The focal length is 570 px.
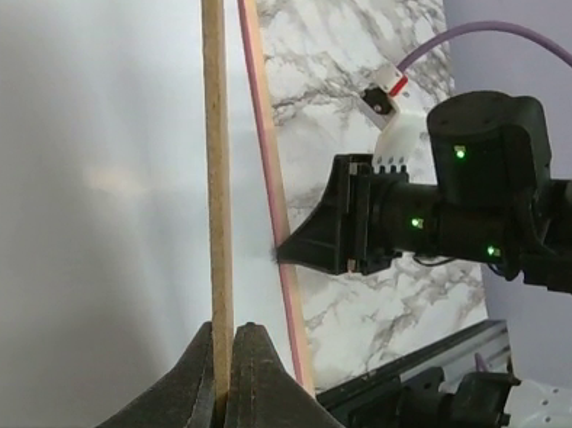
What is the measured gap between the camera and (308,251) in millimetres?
515

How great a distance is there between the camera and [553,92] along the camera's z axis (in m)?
0.824

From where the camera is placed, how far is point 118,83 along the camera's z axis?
468 millimetres

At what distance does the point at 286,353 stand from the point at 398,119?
0.250 meters

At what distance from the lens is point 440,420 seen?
2.039 feet

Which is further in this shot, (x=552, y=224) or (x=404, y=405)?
(x=404, y=405)

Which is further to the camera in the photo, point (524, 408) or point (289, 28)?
point (289, 28)

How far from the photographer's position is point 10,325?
37.6cm

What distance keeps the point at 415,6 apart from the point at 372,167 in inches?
18.55

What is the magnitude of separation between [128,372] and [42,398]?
0.070 m

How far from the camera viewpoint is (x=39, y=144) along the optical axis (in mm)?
412

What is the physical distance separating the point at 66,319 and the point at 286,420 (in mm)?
365

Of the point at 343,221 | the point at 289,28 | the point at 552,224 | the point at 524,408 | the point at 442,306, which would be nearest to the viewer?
the point at 552,224

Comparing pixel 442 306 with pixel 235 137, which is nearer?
pixel 235 137

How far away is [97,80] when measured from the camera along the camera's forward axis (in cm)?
45.5

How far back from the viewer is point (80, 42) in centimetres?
44.9

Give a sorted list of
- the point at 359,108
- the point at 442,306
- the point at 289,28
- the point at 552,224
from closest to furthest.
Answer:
the point at 552,224 → the point at 289,28 → the point at 359,108 → the point at 442,306

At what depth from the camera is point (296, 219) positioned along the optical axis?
1.968 ft

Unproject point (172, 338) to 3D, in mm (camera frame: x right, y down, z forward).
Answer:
(-96, 105, 468)

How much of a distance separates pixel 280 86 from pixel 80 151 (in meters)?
0.247

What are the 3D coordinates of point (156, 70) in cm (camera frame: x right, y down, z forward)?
(-11.2, -12.3, 49.7)

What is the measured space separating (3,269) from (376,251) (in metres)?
0.286

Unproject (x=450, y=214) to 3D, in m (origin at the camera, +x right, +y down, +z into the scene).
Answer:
(0.120, 0.001, 0.422)
